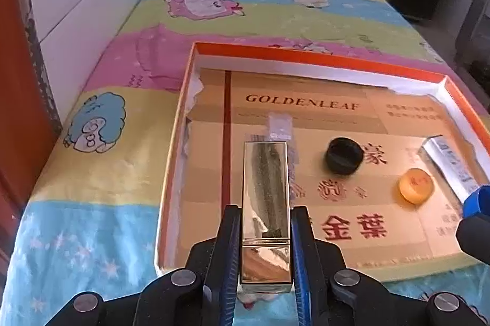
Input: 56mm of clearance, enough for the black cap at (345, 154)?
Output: Yes.
